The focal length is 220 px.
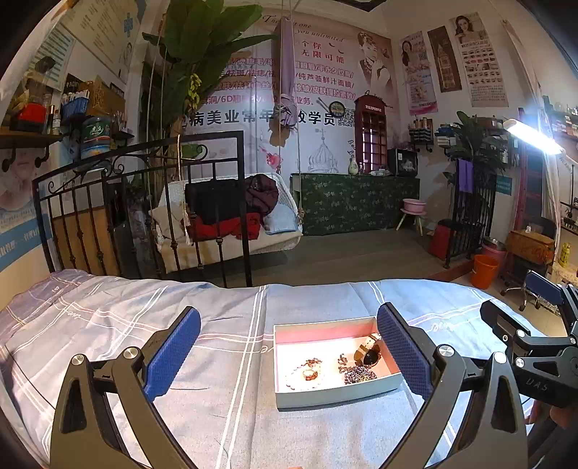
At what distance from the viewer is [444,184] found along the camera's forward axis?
2451mm

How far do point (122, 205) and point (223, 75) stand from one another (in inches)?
77.92

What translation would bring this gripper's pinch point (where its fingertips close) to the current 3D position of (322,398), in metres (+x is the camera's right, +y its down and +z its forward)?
(0.048, 0.187, 0.127)

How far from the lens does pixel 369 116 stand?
278.2cm

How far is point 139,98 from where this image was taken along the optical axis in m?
1.71

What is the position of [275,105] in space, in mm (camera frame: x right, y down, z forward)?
(-169, -1783, 2464)

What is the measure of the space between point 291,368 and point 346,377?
97 mm

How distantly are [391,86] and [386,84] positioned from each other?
10.1 cm

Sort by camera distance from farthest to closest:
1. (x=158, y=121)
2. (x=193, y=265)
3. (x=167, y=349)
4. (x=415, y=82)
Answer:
(x=415, y=82), (x=158, y=121), (x=193, y=265), (x=167, y=349)

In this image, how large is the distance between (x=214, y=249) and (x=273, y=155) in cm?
169.8

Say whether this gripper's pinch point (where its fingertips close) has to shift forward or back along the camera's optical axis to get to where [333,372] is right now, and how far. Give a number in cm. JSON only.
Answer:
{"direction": "forward", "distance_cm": 20.0}

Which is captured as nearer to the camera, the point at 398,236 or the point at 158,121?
the point at 158,121

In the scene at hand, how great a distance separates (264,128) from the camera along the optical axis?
2535 mm

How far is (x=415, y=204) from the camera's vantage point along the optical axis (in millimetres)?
2549

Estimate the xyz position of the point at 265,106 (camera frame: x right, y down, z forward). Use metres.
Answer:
(-0.301, -1.752, 2.438)

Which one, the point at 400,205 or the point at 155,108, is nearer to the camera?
the point at 155,108

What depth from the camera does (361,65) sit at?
8.362 feet

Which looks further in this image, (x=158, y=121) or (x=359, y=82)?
(x=359, y=82)

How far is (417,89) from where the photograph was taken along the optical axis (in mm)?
2431

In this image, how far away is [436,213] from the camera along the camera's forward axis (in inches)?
104.45

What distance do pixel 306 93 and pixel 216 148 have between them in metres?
1.43

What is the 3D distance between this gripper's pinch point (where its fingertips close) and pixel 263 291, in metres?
0.46

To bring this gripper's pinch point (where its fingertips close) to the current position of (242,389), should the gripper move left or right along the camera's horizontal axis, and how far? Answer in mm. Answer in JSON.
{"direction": "left", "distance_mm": 77}

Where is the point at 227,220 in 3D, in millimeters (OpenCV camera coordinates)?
(-458, -165, 1598)

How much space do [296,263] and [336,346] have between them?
157.9 centimetres

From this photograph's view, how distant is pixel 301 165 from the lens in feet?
9.22

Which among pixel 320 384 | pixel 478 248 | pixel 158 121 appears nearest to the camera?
pixel 320 384
